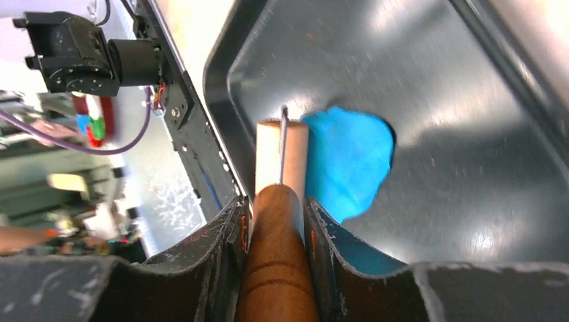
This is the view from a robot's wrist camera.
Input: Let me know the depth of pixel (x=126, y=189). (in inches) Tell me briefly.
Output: About 31.0 inches from the camera.
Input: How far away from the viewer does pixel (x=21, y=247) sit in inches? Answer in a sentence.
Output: The depth is 31.5 inches.
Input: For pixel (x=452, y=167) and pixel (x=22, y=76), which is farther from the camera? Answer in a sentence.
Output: Pixel (x=22, y=76) is further.
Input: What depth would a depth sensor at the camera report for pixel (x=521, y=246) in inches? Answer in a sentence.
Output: The depth is 5.9 inches.
